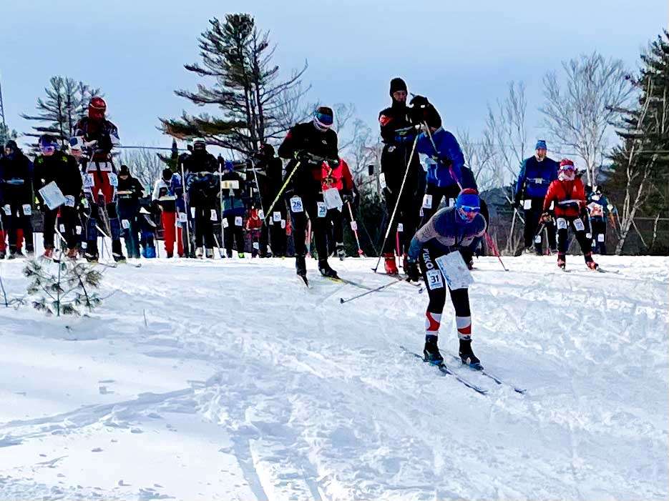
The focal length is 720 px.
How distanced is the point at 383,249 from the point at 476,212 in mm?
2721

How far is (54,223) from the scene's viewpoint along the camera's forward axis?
945 cm

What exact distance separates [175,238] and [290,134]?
1016 centimetres

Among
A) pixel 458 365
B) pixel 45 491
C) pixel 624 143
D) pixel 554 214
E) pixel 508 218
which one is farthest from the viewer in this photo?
pixel 508 218

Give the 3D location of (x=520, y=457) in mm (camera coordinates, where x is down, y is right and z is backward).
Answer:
(1307, 1176, -4582)

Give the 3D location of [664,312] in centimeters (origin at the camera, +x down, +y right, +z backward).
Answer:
(68, 363, -797)

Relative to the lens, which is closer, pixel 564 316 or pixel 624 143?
pixel 564 316

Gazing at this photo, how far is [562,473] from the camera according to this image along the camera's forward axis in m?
4.35

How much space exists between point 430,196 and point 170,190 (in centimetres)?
885

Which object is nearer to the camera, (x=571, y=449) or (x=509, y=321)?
(x=571, y=449)

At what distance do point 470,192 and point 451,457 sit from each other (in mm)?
2991

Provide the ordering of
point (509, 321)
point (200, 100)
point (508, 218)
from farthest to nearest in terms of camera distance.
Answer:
1. point (508, 218)
2. point (200, 100)
3. point (509, 321)

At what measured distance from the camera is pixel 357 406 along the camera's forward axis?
5184 millimetres

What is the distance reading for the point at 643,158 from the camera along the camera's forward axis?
3322cm

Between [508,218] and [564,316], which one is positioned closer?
[564,316]

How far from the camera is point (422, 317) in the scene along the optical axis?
7.88 m

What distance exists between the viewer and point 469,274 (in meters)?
6.62

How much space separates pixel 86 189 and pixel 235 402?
235 inches

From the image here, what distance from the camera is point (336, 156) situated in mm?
8836

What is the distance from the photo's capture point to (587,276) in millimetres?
9469

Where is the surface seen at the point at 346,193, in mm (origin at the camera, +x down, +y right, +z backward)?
(-1044, 222, -13219)

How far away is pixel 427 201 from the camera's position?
31.1ft

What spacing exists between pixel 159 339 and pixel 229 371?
96 cm
